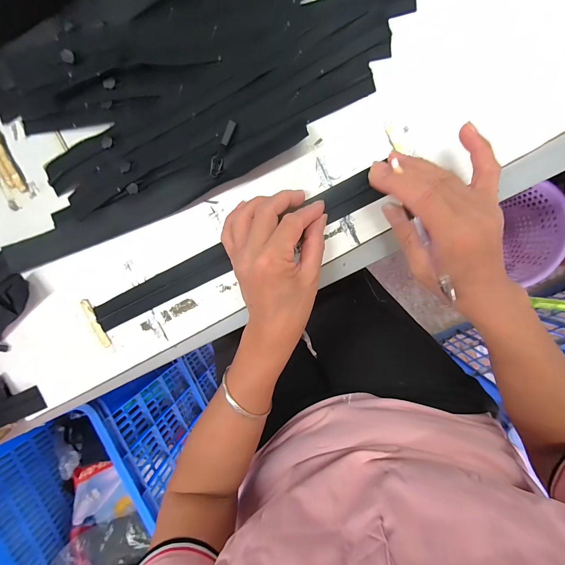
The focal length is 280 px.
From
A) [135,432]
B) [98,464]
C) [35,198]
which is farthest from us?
[98,464]

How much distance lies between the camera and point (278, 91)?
26.3cm

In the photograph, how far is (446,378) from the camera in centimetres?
37.3

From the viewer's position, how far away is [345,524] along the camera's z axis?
0.224m

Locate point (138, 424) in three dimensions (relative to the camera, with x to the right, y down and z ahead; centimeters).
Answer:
(-30.6, 30.2, 59.6)

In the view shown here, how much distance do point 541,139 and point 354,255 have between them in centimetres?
18.7

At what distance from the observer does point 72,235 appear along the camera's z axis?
30.4cm

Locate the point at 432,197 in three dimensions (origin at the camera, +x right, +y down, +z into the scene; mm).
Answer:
(109, -62, 203)

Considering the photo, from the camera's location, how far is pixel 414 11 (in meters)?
0.244

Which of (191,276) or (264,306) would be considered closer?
(264,306)

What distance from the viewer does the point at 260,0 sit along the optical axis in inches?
10.14

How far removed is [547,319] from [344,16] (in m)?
0.930

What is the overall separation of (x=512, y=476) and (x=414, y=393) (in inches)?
4.28

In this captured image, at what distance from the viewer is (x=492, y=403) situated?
1.171 feet

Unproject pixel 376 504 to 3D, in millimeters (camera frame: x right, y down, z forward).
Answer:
(75, 177, 223)

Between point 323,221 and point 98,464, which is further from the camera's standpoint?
point 98,464

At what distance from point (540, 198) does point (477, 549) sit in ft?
2.623

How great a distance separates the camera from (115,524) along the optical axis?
678 millimetres

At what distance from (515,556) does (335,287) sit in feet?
0.985

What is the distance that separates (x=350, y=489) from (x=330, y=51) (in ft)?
1.288

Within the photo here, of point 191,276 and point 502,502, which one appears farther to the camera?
point 191,276

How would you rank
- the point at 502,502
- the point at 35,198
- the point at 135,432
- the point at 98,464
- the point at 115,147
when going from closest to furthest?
1. the point at 502,502
2. the point at 115,147
3. the point at 35,198
4. the point at 135,432
5. the point at 98,464

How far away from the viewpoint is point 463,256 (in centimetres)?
20.7
